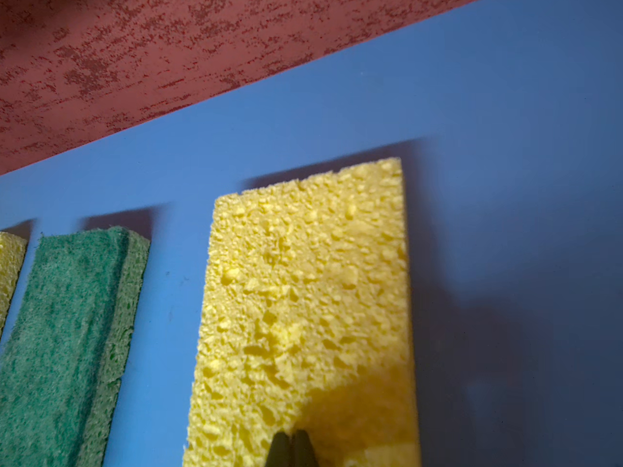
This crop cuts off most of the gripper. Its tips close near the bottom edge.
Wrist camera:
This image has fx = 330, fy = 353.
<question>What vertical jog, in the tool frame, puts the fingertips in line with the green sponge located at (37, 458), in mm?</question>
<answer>Move 41 mm down.</answer>
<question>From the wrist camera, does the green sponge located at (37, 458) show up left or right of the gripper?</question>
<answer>Going by the photo, left.</answer>
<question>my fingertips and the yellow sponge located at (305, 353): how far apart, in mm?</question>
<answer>Estimated at 27 mm.</answer>
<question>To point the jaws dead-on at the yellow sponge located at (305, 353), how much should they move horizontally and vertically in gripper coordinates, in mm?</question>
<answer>Go 7 mm right and 21 mm up.</answer>
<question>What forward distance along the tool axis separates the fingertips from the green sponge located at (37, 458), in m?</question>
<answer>Still 0.027 m.</answer>
